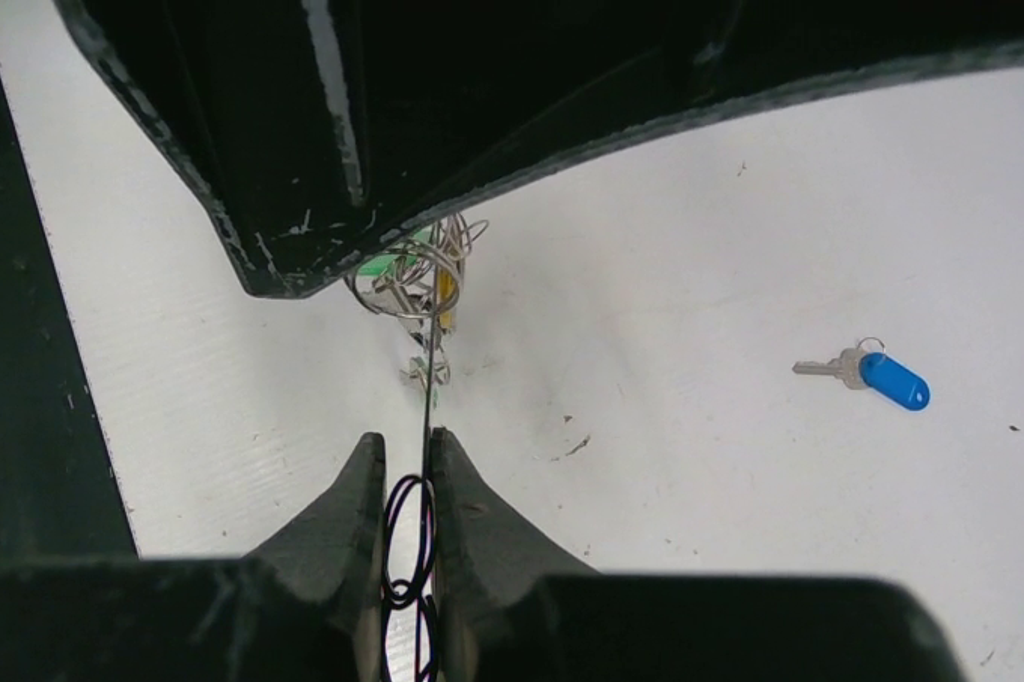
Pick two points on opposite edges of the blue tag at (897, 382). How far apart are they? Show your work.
Physical size ≈ 4.7 cm
Edges: (862, 360), (928, 402)
Size in pixels = sqrt((928 - 862)^2 + (402 - 360)^2) = 78 px
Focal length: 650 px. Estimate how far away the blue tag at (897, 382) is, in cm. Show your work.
Distance = focal length * physical size / size in pixels = 650 * 4.7 / 78 = 39.2 cm
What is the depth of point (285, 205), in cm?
9.9
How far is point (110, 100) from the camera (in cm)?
36.2
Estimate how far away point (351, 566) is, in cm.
7.6
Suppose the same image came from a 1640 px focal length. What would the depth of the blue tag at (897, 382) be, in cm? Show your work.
Distance = focal length * physical size / size in pixels = 1640 * 4.7 / 78 = 98.8 cm
